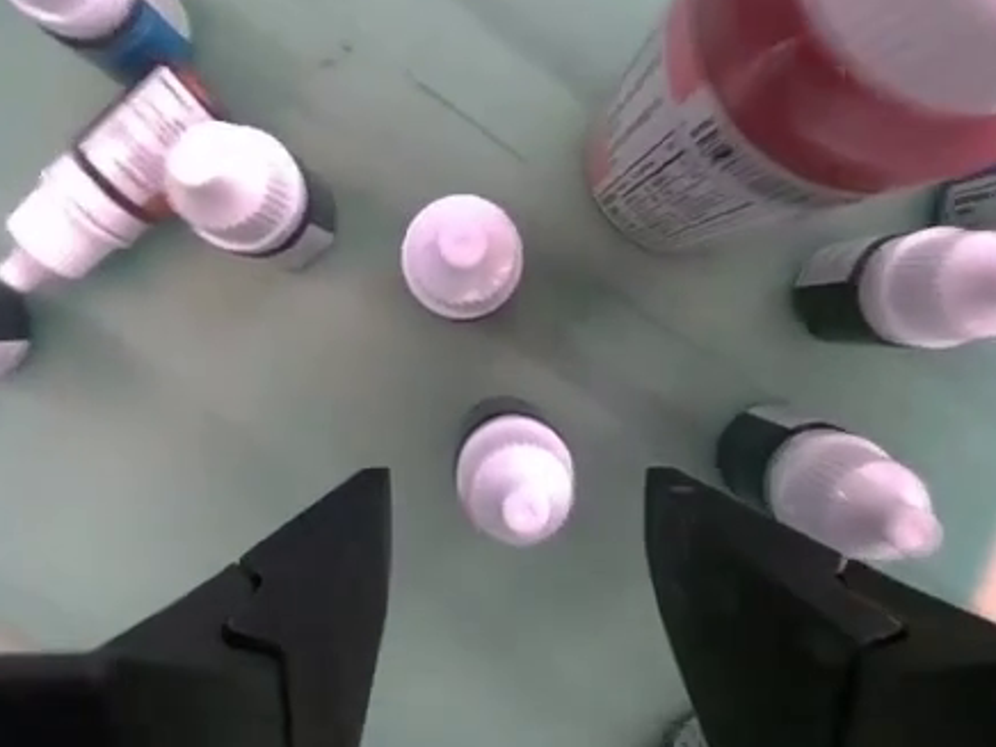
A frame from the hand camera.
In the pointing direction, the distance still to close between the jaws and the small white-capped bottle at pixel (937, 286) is 5 millimetres.
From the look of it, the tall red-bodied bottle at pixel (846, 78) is 61 millimetres from the camera.
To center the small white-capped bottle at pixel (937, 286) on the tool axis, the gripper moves 58 millimetres to the right and 31 millimetres up.
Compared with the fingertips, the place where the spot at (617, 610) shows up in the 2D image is lower.
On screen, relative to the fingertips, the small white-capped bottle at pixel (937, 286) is higher.
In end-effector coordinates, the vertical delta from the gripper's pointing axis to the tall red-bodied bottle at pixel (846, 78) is 57 millimetres up.
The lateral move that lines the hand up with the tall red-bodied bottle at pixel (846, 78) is 22 millimetres to the right.
